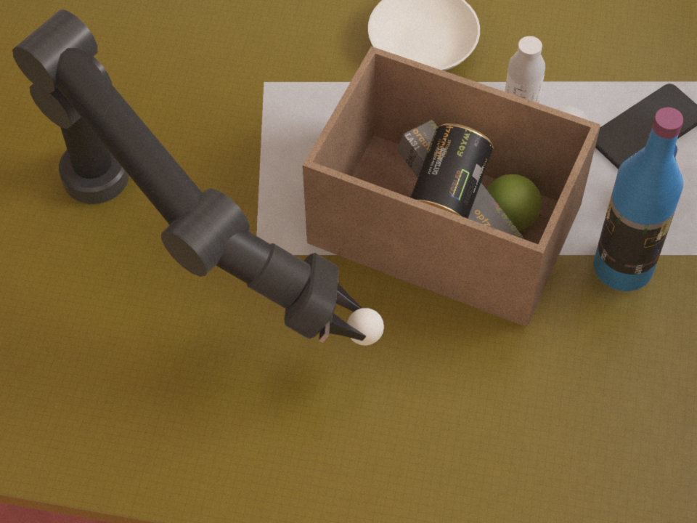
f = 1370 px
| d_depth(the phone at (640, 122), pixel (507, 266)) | 0.25 meters. |
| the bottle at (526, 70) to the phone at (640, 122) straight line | 0.19 meters. |
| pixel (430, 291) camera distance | 1.72 meters. |
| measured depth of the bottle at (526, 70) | 1.77 meters. |
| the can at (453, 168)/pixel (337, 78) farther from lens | Pixel (337, 78). |
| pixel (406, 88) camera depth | 1.73 meters. |
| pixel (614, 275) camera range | 1.69 meters. |
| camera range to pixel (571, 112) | 1.78 meters. |
